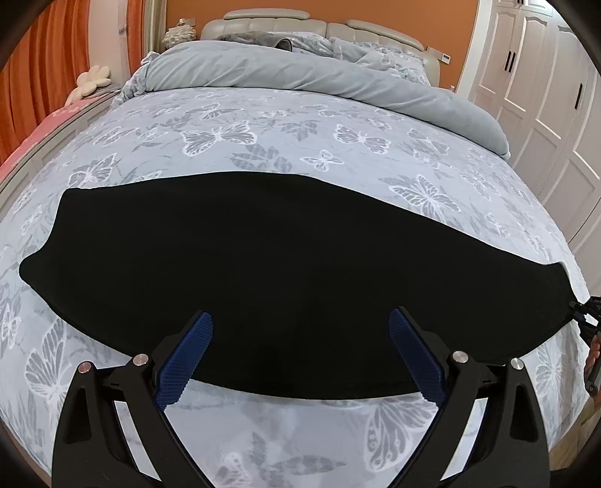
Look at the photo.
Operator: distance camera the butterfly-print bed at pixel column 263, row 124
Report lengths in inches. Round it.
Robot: around 17 in
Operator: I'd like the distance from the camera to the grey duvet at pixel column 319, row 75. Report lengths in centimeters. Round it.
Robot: around 67 cm
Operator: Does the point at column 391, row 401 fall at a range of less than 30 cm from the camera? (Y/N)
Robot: Y
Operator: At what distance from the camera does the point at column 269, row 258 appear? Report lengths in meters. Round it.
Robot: around 0.21 m
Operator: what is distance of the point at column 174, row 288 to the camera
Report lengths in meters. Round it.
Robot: around 0.18 m
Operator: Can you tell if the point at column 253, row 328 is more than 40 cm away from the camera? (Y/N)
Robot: N
